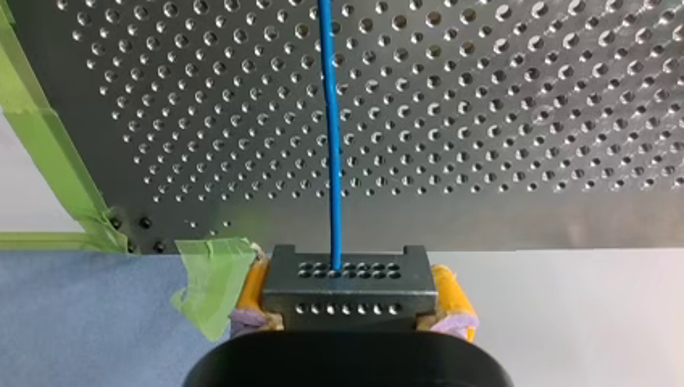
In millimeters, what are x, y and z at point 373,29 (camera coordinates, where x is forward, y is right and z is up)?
(298, 18, 109)

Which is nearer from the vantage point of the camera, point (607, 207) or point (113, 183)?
point (607, 207)

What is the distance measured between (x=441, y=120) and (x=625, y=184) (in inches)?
5.67

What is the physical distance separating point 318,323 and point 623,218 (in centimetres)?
33.8

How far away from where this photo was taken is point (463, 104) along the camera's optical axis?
326 millimetres

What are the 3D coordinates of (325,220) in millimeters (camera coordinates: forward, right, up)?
(406, -16, -11)

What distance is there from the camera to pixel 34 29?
321 mm

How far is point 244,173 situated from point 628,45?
0.896 feet

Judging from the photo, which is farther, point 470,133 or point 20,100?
point 20,100

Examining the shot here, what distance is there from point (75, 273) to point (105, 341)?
95 millimetres

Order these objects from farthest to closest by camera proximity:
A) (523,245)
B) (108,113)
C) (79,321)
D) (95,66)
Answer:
(79,321)
(523,245)
(108,113)
(95,66)

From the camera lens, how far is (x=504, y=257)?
413 millimetres

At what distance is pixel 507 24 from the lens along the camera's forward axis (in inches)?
11.32

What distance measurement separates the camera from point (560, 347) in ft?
1.60

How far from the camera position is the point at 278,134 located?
35.6 cm

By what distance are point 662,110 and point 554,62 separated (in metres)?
0.08

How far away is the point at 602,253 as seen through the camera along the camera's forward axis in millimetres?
399

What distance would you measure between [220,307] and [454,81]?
0.912ft

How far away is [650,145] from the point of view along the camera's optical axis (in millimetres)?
331

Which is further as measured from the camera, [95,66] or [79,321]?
[79,321]

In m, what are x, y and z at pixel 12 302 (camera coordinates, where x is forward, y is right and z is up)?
(0.559, -0.381, -0.109)

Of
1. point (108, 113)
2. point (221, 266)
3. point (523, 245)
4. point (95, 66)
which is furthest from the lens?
point (221, 266)

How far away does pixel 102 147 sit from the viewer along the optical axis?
0.38m
